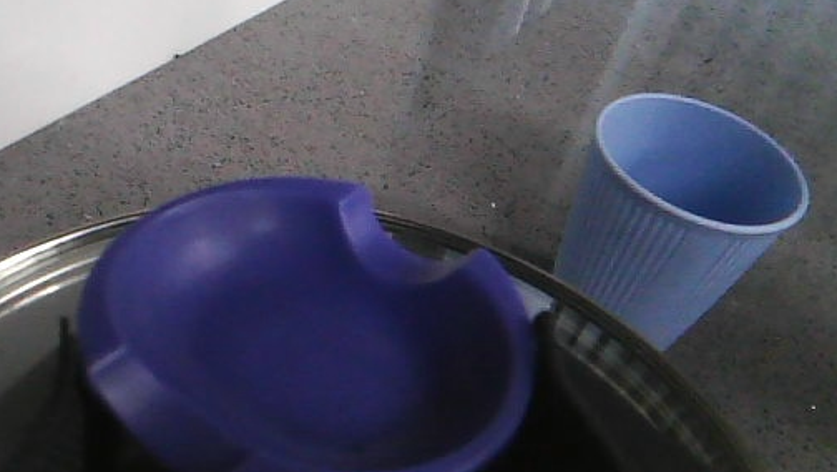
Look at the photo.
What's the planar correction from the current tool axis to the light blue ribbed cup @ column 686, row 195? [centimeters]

right 16.7 centimeters / down 7.5 centimeters

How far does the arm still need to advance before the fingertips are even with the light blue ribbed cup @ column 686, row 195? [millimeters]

approx. 231 millimeters

